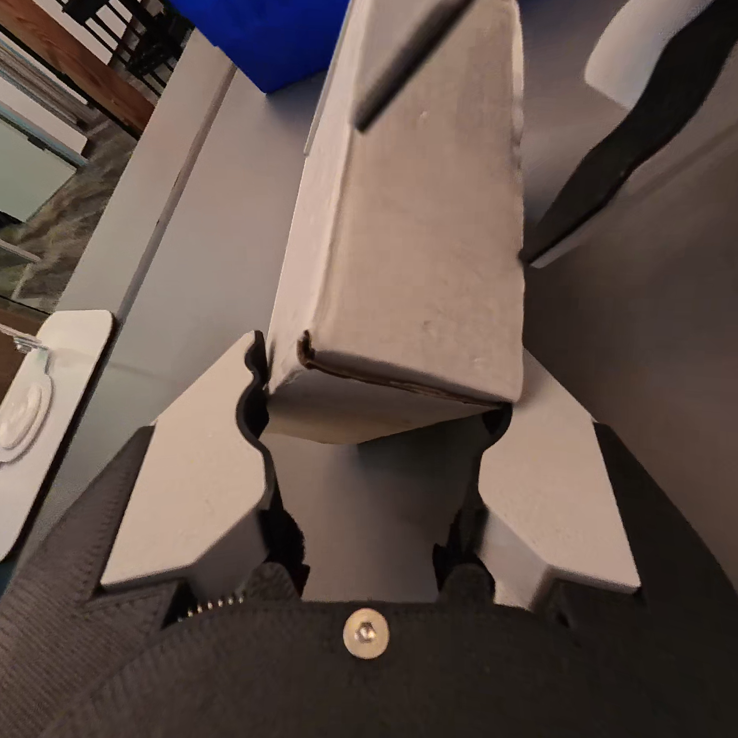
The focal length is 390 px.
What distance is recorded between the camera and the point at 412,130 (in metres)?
0.098

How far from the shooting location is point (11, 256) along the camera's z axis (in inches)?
143.03

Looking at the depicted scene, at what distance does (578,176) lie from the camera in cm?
8.9

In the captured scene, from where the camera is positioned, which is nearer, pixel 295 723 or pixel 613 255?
pixel 295 723

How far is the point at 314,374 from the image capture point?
83 millimetres

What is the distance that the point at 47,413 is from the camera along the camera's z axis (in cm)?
36.2

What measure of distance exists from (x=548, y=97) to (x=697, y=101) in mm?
153

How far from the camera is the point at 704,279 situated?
133mm

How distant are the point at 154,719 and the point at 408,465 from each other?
13.1 cm

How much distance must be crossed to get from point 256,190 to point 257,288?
3.98 inches

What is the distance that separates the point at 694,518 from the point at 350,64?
0.559 ft

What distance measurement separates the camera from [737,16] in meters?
0.068

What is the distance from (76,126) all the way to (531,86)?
5.018m

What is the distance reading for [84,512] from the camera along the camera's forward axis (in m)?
0.072

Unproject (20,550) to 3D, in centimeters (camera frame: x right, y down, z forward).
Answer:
(-26.8, 14.0, 31.1)

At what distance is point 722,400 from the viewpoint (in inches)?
4.73

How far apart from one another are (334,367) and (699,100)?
87 mm

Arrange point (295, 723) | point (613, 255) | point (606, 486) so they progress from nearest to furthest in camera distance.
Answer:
1. point (295, 723)
2. point (606, 486)
3. point (613, 255)

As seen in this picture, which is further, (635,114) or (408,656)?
(635,114)

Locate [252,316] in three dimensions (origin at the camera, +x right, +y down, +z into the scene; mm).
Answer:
(-77, -35, 261)

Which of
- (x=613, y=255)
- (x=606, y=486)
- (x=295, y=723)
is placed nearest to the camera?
(x=295, y=723)

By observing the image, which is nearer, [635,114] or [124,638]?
[124,638]

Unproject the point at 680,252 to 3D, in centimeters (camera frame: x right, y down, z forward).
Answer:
(11.6, -4.4, 14.0)
